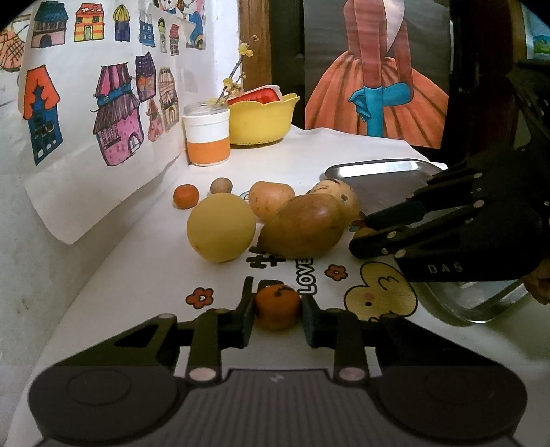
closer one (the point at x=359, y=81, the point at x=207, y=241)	point at x=207, y=241
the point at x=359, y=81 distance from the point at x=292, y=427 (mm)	957
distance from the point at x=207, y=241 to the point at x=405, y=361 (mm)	159
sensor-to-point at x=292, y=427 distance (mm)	41
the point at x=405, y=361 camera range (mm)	61
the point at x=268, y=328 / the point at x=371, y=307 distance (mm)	75
